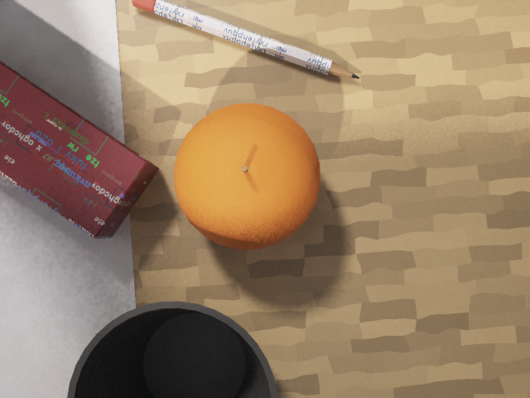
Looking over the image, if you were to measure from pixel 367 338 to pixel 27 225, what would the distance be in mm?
205

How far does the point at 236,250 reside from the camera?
34.5 centimetres

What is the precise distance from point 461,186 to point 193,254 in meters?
0.160

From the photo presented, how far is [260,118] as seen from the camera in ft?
0.944

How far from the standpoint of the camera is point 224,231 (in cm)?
28.8

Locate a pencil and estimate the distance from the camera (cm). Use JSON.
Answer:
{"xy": [243, 36], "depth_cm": 34.2}

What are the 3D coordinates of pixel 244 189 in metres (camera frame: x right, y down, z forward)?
(-0.009, -0.004, 0.277)

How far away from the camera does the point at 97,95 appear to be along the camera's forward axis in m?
0.348

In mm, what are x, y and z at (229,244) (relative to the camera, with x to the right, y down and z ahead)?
(-18, 22, 298)

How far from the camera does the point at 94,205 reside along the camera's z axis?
309 millimetres

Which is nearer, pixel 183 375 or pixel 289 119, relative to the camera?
pixel 289 119

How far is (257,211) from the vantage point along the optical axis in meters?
0.281

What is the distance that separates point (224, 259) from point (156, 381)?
7.8 cm

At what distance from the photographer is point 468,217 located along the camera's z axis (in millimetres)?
346

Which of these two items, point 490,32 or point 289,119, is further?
point 490,32

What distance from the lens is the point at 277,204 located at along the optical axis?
282 mm

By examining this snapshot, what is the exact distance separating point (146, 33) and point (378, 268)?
0.629 ft

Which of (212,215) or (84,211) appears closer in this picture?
(212,215)
